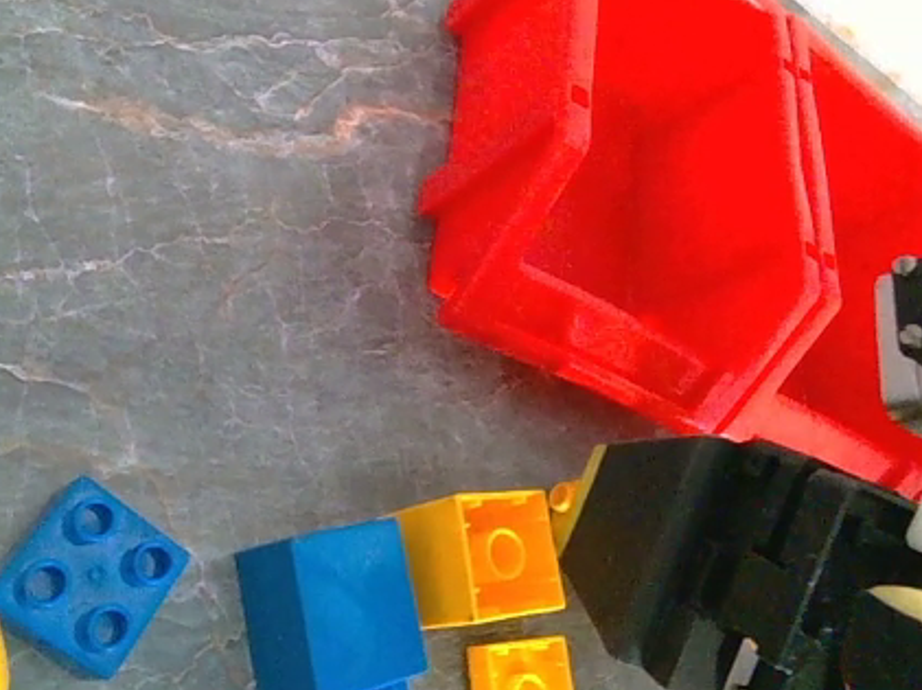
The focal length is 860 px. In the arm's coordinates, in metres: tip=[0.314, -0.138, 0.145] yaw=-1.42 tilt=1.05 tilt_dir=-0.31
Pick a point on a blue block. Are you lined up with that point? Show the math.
Blue block: at (327, 594)
Where the gripper would land if it went straight down: (82, 673)
Error right in the picture ~ 0.050 m
Error up in the picture ~ 0.019 m
Picture right, in the arm's axes = (cos(yaw), sin(yaw)) = (cos(-1.42), sin(-1.42)) = (0.150, -0.989)
Picture up, in the arm's axes = (-sin(yaw), cos(yaw)) = (0.989, 0.150)
Move = error right * picture right + error up * picture up = 0.050 * (0.150, -0.989) + 0.019 * (0.989, 0.150) = (0.026, -0.047) m
Target = tip + move = (0.314, -0.138) + (0.026, -0.047) = (0.340, -0.185) m
Length of the move = sqrt(0.026**2 + (-0.047)**2) = 0.054 m
Lined up (within 0.02 m)? 0.054 >= 0.02, so no
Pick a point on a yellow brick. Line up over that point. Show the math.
Yellow brick: at (522, 682)
Where the gripper would land if it went straight down: (82, 673)
Error right in the picture ~ 0.128 m
Error up in the picture ~ 0.001 m
Picture right, in the arm's axes = (cos(yaw), sin(yaw)) = (cos(-1.42), sin(-1.42)) = (0.150, -0.989)
Picture up, in the arm's axes = (-sin(yaw), cos(yaw)) = (0.989, 0.150)
Move = error right * picture right + error up * picture up = 0.128 * (0.150, -0.989) + 0.001 * (0.989, 0.150) = (0.020, -0.126) m
Target = tip + move = (0.314, -0.138) + (0.020, -0.126) = (0.334, -0.264) m
Length of the move = sqrt(0.020**2 + (-0.126)**2) = 0.128 m
Lined up to begin with (within 0.02 m)? 0.128 >= 0.02, so no
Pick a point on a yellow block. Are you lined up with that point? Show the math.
Yellow block: at (485, 566)
Where the gripper would land if it went straight down: (82, 673)
Error right in the picture ~ 0.091 m
Error up in the picture ~ 0.028 m
Picture right, in the arm's axes = (cos(yaw), sin(yaw)) = (cos(-1.42), sin(-1.42)) = (0.150, -0.989)
Picture up, in the arm's axes = (-sin(yaw), cos(yaw)) = (0.989, 0.150)
Move = error right * picture right + error up * picture up = 0.091 * (0.150, -0.989) + 0.028 * (0.989, 0.150) = (0.041, -0.086) m
Target = tip + move = (0.314, -0.138) + (0.041, -0.086) = (0.355, -0.224) m
Length of the move = sqrt(0.041**2 + (-0.086)**2) = 0.095 m
Lined up (within 0.02 m)? 0.095 >= 0.02, so no
